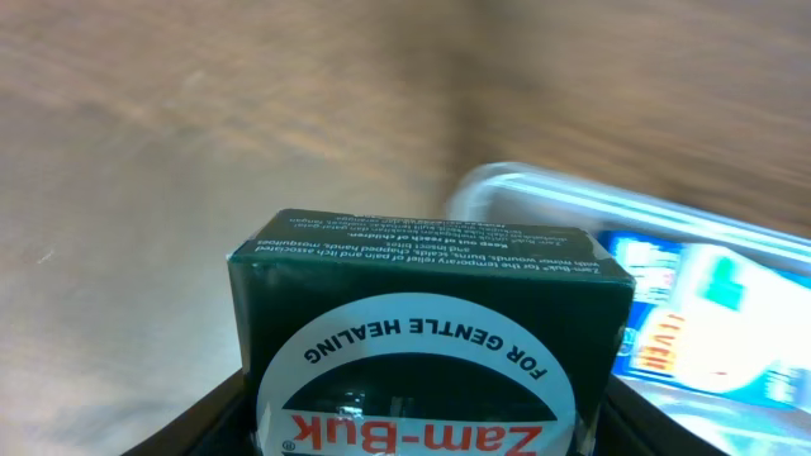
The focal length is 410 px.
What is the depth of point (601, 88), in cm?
30.7
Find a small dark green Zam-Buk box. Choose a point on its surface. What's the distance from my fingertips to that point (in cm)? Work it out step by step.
Where the fingertips would meet: pixel (403, 374), depth ≈ 9.5 cm
Small dark green Zam-Buk box: pixel (432, 328), depth ≈ 6.2 cm
Ahead = object depth - fingertip depth = 6.2 - 9.5 = -3.3 cm
Right of the fingertips ≈ 0.5 cm
Down from the fingertips ≈ -1.9 cm
Distance = √(ahead² + right² + down²) = √((-3.3)² + 0.5² + (-1.9)²) = 3.8 cm
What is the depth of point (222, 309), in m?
0.288
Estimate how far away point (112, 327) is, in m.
0.280
